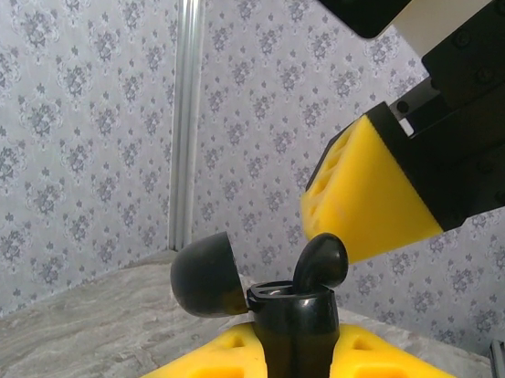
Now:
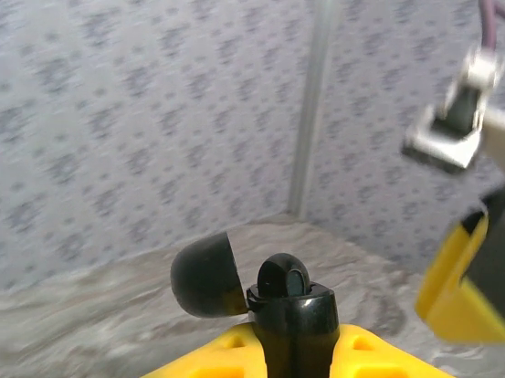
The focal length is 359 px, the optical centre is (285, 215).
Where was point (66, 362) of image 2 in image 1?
out of view
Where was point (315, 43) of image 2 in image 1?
[183, 71]
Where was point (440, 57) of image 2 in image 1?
[304, 86]
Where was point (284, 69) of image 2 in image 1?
[150, 98]
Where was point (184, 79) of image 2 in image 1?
[21, 112]
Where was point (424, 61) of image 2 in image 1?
[290, 89]
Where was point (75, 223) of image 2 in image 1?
out of view
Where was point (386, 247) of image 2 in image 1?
[277, 273]
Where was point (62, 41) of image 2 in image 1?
out of view
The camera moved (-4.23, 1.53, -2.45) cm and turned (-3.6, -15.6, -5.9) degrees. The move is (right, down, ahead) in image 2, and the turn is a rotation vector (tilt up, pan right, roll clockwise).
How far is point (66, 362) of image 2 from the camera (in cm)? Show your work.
Same point in image 1: out of view, so can't triangulate
Depth ≈ 40.6 cm
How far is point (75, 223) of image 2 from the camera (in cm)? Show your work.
Same point in image 1: out of view, so can't triangulate
Depth ≈ 54.9 cm
